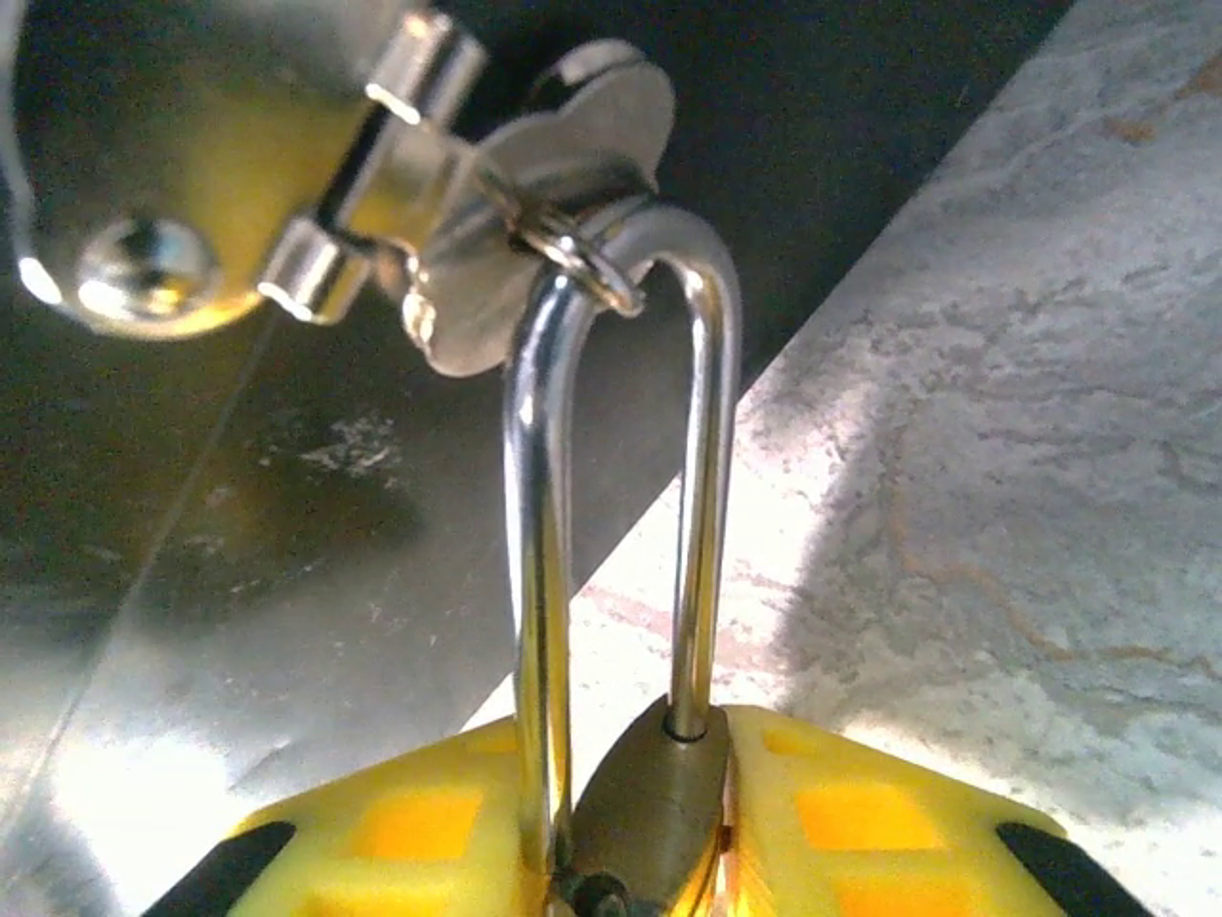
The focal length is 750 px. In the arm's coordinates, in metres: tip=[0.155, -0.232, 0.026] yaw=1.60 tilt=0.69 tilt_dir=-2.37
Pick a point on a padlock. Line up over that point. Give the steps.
Padlock: pixel (653, 784)
Where the gripper would land: (630, 741)
Gap right in the image ≈ 0.010 m
Gap up in the image ≈ 0.002 m
Image right, in the arm's axes = (cos(yaw), sin(yaw)) = (cos(1.60), sin(1.60)) = (-0.029, 1.000)
Image up, in the arm's axes = (-sin(yaw), cos(yaw)) = (-1.000, -0.029)
Move = gap right * image right + gap up * image up = 0.010 * (-0.029, 1.000) + 0.002 * (-1.000, -0.029) = (-0.002, 0.010) m
Goal = tip + move = (0.155, -0.232) + (-0.002, 0.010) = (0.153, -0.222) m
Length of the move = sqrt((-0.002)^2 + 0.010^2) = 0.010 m
Lined up before the move (within 0.02 m)? 0.010 < 0.02, so yes
